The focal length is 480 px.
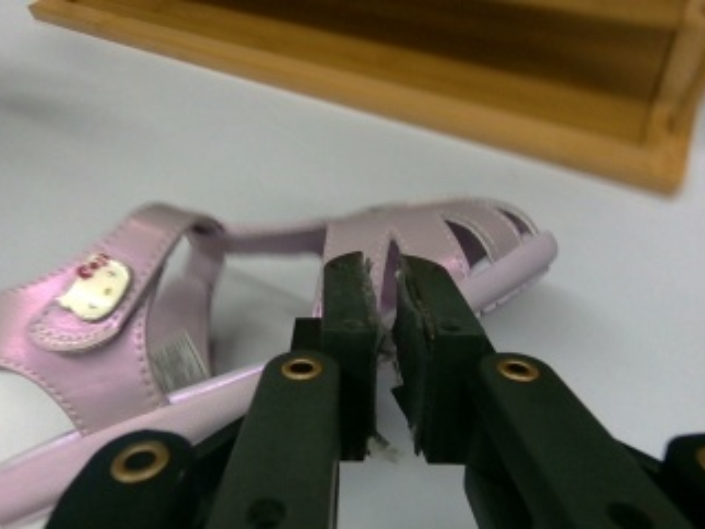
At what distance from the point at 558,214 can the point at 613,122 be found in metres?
0.07

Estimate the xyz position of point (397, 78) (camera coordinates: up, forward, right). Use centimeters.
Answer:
(11.1, 28.5, 2.7)

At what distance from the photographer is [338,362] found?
75 millimetres

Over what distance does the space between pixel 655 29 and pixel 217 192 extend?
0.954 ft

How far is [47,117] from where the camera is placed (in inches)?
11.22

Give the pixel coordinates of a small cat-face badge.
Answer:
(98,285)

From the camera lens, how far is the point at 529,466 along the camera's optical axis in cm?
5.3

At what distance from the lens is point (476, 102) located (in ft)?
0.88

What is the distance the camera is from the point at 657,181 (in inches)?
8.69

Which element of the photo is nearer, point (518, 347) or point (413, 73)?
point (518, 347)

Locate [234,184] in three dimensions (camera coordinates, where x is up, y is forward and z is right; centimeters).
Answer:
(4.1, 24.1, -6.0)

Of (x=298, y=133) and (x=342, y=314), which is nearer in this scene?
(x=342, y=314)

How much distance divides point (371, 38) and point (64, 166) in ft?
0.67

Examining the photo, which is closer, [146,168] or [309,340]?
[309,340]

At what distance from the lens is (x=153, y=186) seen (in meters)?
0.24

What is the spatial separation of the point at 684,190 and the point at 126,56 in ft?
1.14

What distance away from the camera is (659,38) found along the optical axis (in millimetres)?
300

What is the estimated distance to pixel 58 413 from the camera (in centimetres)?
16.9
